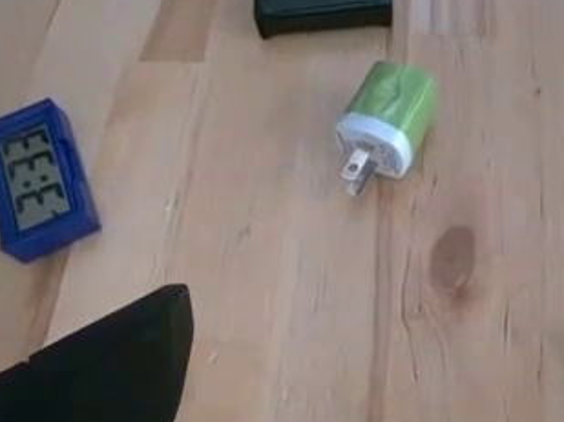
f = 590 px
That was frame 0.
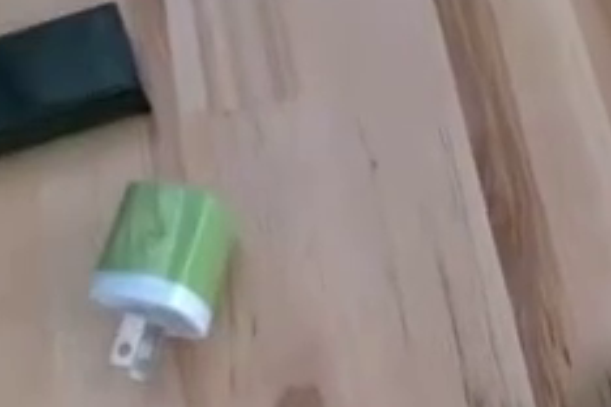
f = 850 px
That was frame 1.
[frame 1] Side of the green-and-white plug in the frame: left.
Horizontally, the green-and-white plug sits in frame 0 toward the right.
